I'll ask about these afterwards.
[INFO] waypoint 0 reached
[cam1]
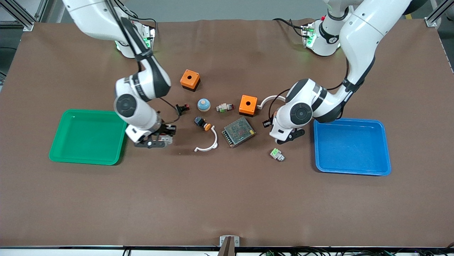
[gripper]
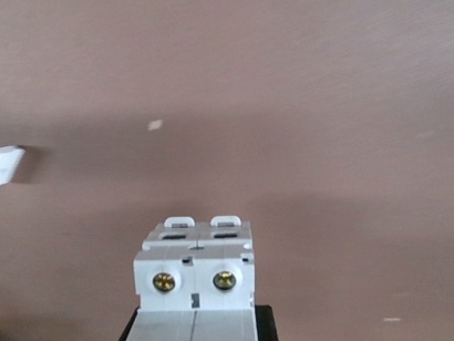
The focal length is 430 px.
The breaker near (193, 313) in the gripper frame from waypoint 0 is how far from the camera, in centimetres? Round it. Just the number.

13

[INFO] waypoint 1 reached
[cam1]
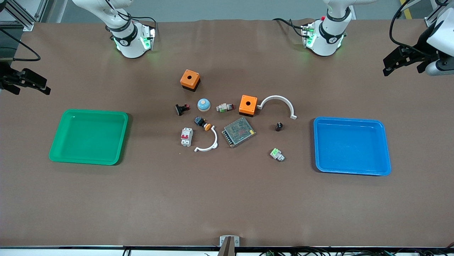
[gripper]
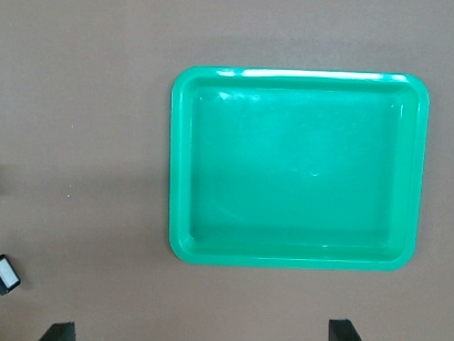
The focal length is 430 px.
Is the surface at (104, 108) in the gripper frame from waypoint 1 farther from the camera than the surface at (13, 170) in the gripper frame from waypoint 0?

Yep

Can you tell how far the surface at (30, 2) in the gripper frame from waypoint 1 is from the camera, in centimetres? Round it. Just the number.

57

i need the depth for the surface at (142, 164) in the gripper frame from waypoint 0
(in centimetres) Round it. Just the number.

22

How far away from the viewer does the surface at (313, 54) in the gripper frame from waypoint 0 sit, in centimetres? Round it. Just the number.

20

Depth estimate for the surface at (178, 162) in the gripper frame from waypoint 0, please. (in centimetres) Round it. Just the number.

22

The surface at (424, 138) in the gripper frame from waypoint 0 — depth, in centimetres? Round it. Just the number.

20

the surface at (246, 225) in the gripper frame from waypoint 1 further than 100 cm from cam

Nope

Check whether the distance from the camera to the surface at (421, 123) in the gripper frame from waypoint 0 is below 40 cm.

Yep

